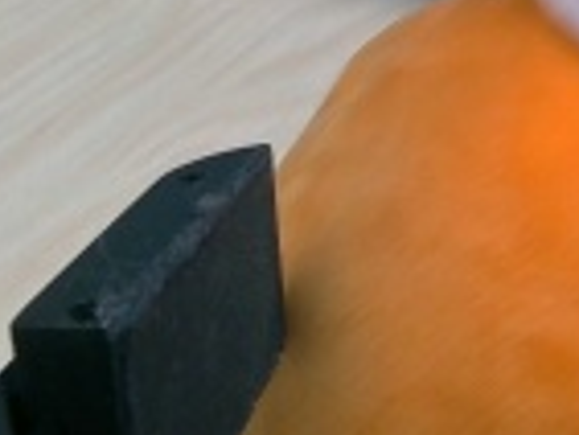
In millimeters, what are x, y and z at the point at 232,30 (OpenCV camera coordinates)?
(-17, -58, 285)

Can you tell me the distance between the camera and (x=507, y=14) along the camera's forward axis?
0.118 m

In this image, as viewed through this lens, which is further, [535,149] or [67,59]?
[67,59]

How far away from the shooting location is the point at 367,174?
0.333ft

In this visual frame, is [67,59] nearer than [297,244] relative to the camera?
No

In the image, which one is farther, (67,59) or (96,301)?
(67,59)

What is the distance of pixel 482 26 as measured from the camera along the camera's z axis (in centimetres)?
11.8

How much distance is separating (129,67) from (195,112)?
2.8cm

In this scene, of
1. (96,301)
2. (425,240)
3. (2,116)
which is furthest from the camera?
(2,116)

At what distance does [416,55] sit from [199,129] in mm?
148

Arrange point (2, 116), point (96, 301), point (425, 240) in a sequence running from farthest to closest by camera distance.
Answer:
1. point (2, 116)
2. point (425, 240)
3. point (96, 301)

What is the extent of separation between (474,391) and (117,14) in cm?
22.4

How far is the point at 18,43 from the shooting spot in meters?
0.278

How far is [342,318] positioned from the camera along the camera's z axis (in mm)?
93

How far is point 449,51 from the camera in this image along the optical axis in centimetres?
10.8

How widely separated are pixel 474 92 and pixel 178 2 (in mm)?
198

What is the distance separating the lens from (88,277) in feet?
0.244

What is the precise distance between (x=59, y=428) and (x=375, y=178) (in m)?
0.043

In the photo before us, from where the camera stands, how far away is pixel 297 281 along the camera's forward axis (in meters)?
0.102

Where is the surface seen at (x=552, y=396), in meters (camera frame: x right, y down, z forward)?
(0.027, 0.018, 0.090)

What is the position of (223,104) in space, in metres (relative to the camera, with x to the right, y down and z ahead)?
(-0.017, -0.032, 0.260)

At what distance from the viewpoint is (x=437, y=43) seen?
0.109 metres

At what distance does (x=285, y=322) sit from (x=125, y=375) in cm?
3.2
